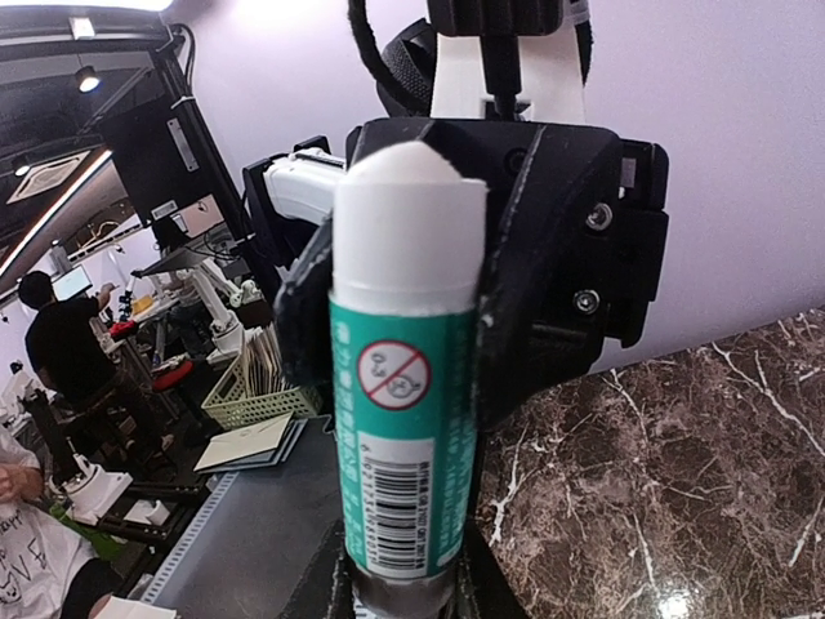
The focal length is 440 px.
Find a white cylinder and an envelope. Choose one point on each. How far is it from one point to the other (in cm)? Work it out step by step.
White cylinder: at (407, 232), depth: about 5.1 cm
Envelope: at (262, 437), depth: about 78.2 cm
Difference in the image plane: about 36.0 cm
Depth difference = 78.2 - 5.1 = 73.1 cm
Distance = sqrt(difference in the image plane^2 + depth difference^2) = sqrt(36.0^2 + 73.1^2) = 81.5 cm
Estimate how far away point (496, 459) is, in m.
0.542
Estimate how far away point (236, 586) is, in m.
0.487
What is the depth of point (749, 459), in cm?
35.0
